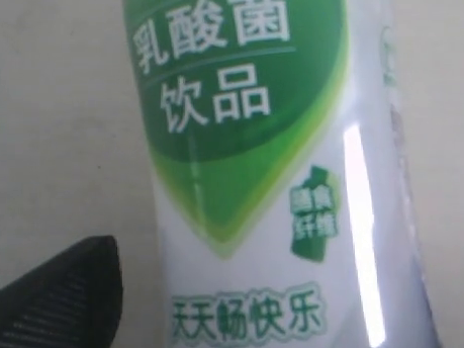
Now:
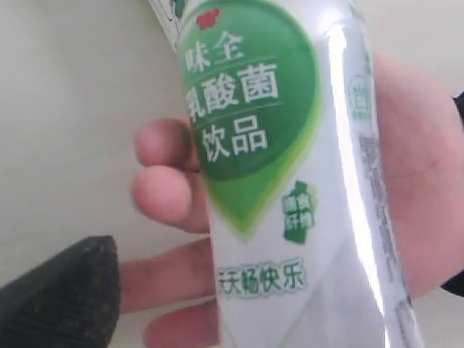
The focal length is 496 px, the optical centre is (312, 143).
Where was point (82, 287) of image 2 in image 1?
on the gripper
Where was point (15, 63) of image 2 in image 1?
out of view
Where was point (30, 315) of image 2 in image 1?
on the gripper
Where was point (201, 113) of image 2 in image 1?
moved
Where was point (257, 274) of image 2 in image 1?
moved
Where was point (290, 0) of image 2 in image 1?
out of view
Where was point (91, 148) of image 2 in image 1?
out of view
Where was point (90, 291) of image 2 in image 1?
on the gripper
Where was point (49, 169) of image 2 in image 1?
out of view
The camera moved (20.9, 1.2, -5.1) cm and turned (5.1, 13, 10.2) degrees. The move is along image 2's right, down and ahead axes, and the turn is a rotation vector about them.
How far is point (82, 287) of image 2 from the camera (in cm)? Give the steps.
Same point in image 1: it moves with the camera, so can't triangulate
Depth ≈ 10.0 cm
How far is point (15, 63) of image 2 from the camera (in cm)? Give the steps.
Same point in image 1: out of view, so can't triangulate
Depth ≈ 24.6 cm
